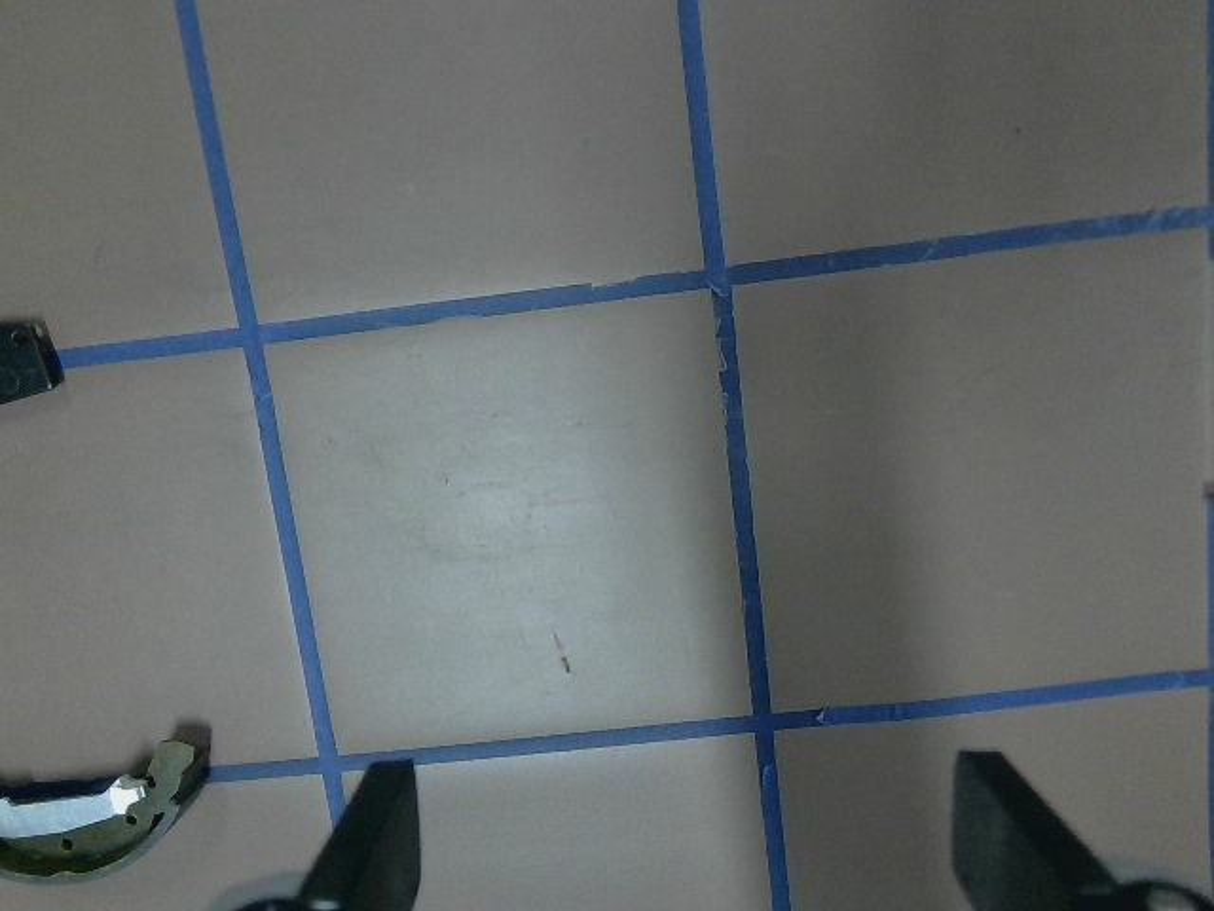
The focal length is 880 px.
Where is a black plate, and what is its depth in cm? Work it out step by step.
Pixel: (21, 355)
Endpoints: (32, 319), (32, 395)
Size in pixels = 395 - 319 = 76 px
Actual size ≈ 3.9 cm
Distance from the camera = focal length × actual size / size in pixels = 880 × 3.9 / 76 = 45.2 cm
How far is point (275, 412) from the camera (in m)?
0.456
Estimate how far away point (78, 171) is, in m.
0.437
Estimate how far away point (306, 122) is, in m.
0.429
